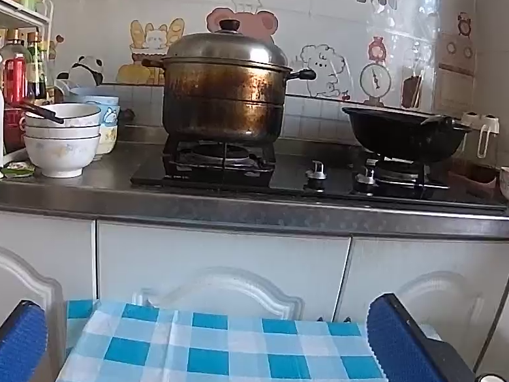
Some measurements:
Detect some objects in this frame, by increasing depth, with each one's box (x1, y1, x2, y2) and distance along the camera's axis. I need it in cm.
- white ceramic bowl: [23, 123, 102, 139]; 57.6 cm
- white ceramic bowl: [23, 133, 100, 178]; 59.4 cm
- white ceramic bowl: [24, 103, 101, 128]; 68.4 cm
- large metal steamer pot: [144, 19, 316, 145]; 71.4 cm
- black wok: [343, 106, 470, 164]; 74.7 cm
- black gas stove: [131, 138, 506, 212]; 76.2 cm

